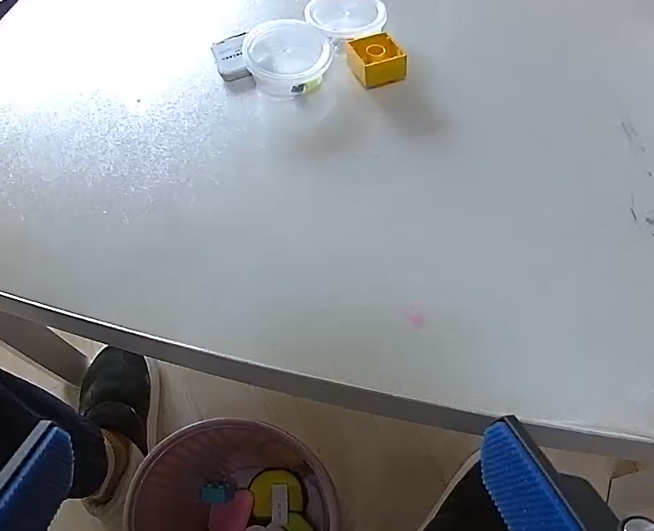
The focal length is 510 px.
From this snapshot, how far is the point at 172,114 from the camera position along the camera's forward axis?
34.3 centimetres

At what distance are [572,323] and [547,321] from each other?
1.5 cm

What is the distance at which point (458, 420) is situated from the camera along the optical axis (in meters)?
0.246

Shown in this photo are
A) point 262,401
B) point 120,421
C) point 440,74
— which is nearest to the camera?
point 440,74

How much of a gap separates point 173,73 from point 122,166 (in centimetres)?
9.5

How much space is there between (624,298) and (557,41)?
227mm

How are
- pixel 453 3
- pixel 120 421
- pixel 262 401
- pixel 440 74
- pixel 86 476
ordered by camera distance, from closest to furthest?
pixel 440 74, pixel 453 3, pixel 86 476, pixel 120 421, pixel 262 401

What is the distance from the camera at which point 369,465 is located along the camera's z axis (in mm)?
647

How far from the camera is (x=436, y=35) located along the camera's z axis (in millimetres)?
367

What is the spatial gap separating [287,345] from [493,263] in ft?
0.394

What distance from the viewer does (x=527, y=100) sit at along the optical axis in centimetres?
32.9

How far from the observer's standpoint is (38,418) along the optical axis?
0.419 meters

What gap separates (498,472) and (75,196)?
1.020ft

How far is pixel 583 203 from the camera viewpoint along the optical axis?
286mm

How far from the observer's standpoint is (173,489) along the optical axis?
0.516m

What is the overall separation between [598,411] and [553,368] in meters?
0.034

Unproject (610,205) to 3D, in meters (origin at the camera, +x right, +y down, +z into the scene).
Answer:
(0.178, -0.038, 0.284)

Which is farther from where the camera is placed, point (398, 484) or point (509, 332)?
point (398, 484)

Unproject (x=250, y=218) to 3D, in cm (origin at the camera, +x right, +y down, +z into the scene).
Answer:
(-4.4, -2.7, 29.5)

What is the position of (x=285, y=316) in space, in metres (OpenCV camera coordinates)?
(-0.021, 0.026, 0.264)

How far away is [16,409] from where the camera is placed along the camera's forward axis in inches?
14.88

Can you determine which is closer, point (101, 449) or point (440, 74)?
point (440, 74)

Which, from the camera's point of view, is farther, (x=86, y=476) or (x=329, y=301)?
(x=86, y=476)
